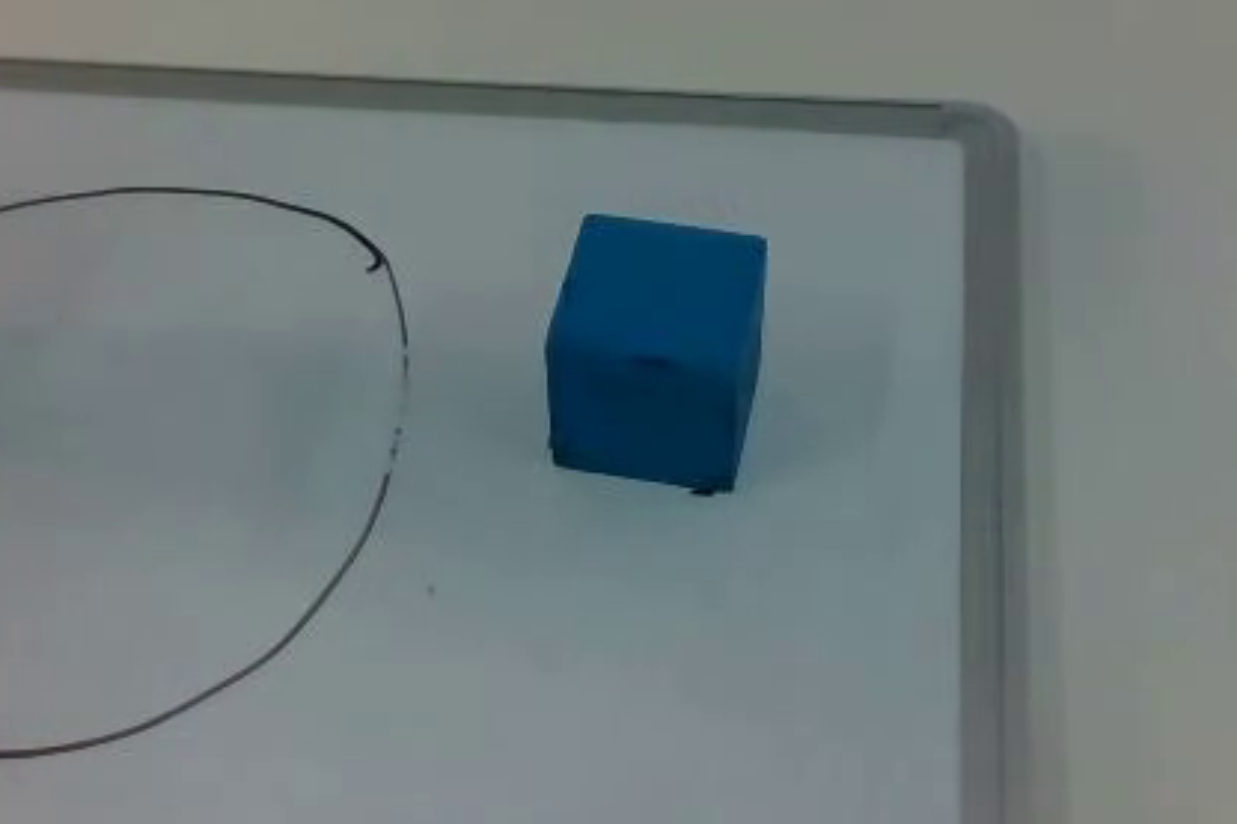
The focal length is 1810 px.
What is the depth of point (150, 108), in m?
0.597
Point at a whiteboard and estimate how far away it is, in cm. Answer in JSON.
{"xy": [703, 694], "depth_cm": 43.9}
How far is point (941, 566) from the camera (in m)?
0.463
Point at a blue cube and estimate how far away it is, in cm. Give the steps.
Location: (658, 322)
Edge pixels: (631, 476), (676, 227)
Size in pixels = √((676 − 631)² + (476 − 227)²) = 253 px
True size ≈ 6.6 cm
Depth = focal length × true size ÷ size in pixels = 1810 × 6.6 ÷ 253 = 47.2 cm
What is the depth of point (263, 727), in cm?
43.6
